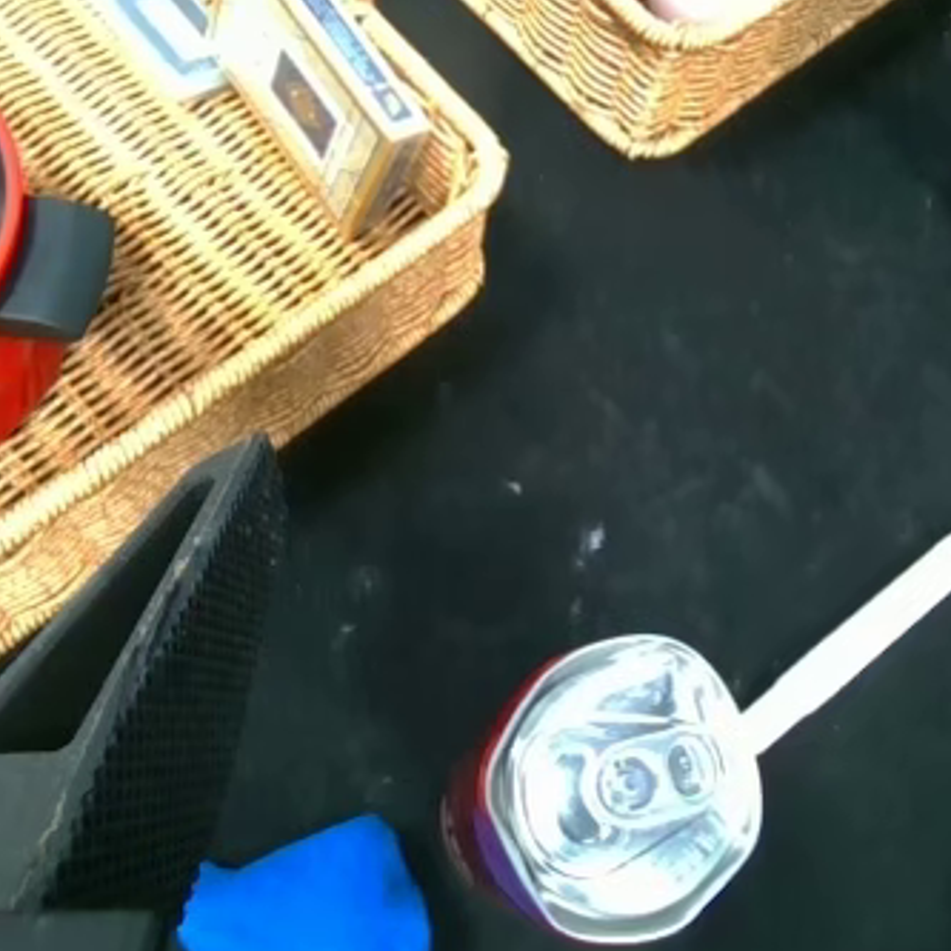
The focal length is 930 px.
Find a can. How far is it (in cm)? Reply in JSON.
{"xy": [606, 789], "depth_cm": 16.9}
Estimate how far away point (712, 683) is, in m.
0.18
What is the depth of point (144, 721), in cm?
8.0
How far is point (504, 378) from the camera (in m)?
0.36
